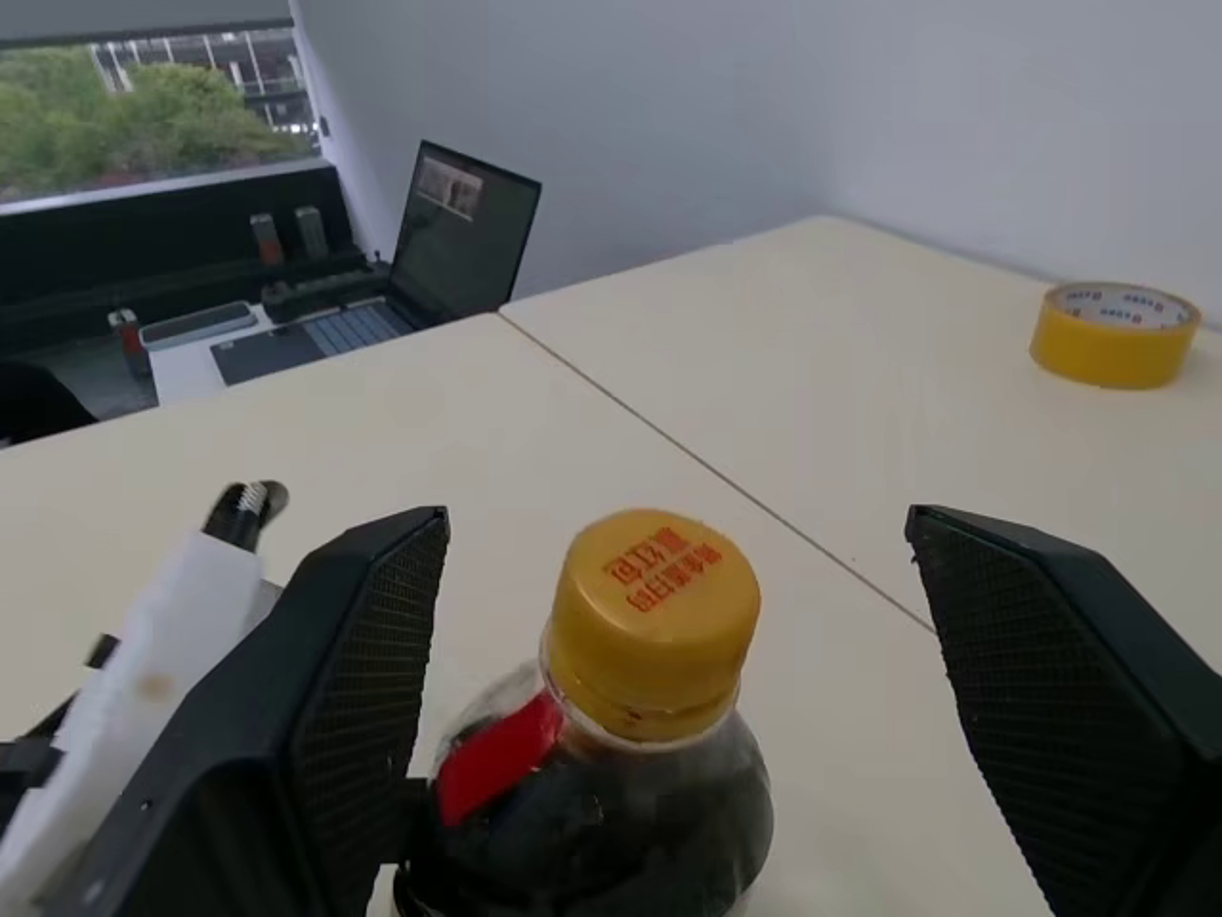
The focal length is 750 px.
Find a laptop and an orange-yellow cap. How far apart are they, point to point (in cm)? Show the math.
Laptop: at (468, 214), depth ≈ 89.3 cm
Orange-yellow cap: at (655, 610), depth ≈ 9.8 cm
Offset across the image ≈ 35.2 cm
Depth offset = 89.3 − 9.8 = 79.5 cm
Total distance = √(offset across the image² + depth offset²) = √(35.2² + 79.5²) = 86.9 cm
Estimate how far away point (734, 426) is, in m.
0.459
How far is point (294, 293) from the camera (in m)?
0.960
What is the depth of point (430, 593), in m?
0.094
